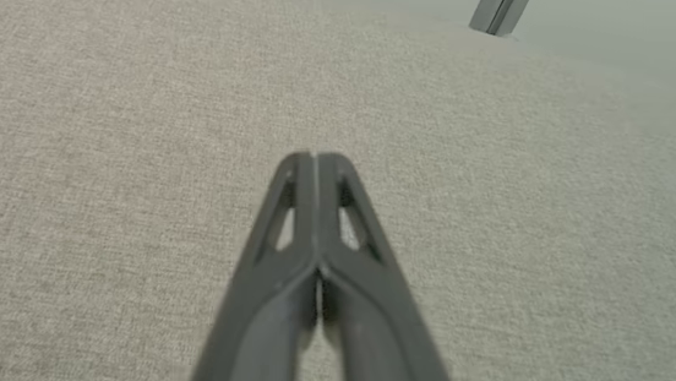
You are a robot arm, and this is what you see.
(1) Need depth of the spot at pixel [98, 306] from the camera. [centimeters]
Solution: 21.2 cm.
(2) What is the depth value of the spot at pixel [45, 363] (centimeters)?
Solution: Around 19.5 cm.
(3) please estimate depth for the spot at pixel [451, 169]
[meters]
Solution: 0.315 m.
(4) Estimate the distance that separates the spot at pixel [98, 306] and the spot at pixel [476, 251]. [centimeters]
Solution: 15.9 cm
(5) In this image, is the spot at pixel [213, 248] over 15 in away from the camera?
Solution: Nope.
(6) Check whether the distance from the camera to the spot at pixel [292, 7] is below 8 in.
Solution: Nope.
